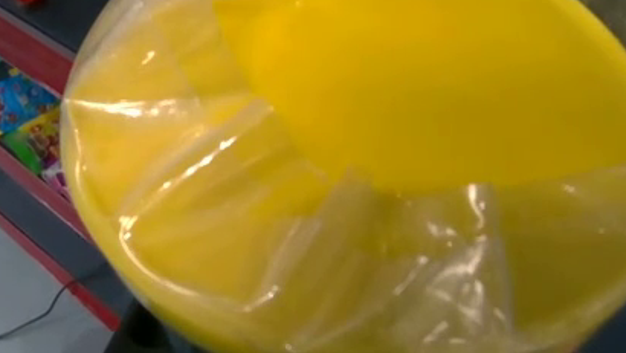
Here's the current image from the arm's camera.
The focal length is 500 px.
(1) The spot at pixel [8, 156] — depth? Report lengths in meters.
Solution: 0.87 m
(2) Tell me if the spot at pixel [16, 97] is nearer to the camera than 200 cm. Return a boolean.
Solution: True
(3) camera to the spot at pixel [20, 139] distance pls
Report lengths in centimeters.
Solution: 87 cm
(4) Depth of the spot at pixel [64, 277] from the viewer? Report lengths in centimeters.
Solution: 114 cm
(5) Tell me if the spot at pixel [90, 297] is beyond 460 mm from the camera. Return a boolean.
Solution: True
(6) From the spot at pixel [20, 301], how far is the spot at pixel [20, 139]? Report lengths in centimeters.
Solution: 55 cm
